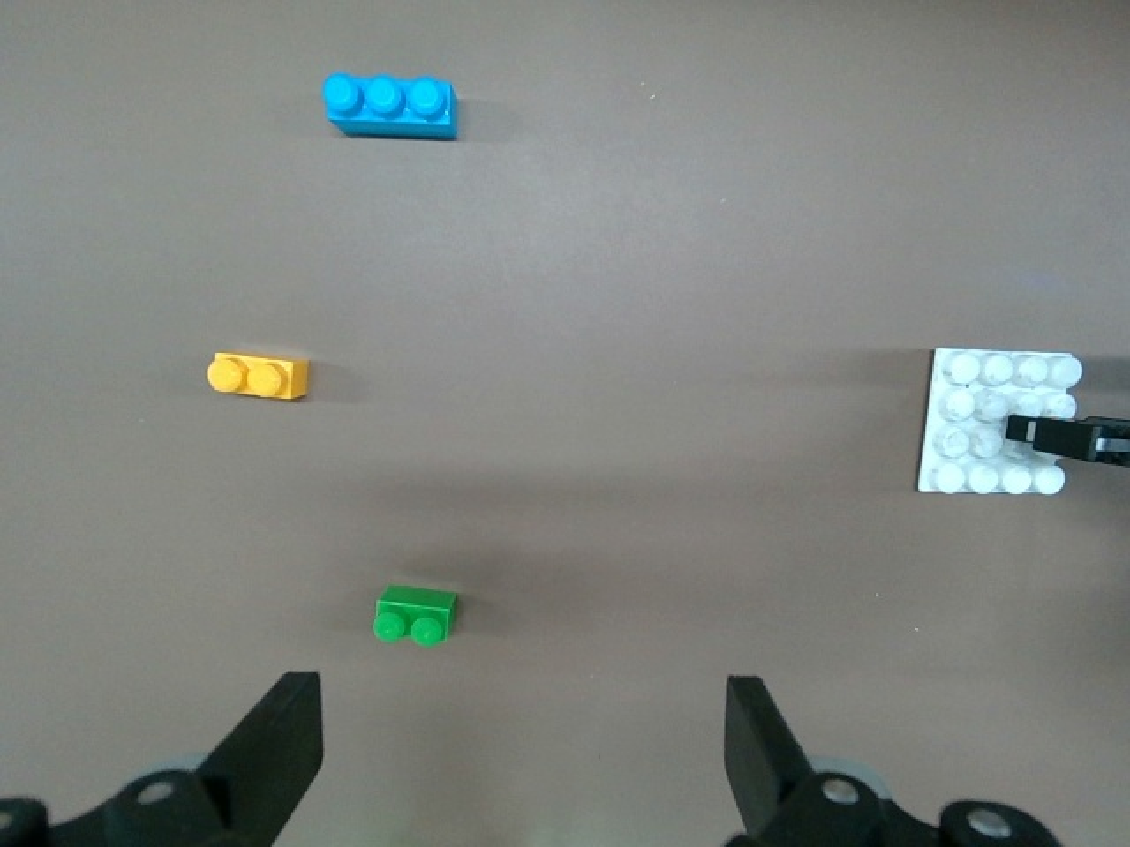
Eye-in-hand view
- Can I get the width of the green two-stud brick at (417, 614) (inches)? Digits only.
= 2.7
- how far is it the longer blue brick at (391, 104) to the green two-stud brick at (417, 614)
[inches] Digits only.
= 16.2
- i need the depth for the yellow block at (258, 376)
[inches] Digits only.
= 21.3
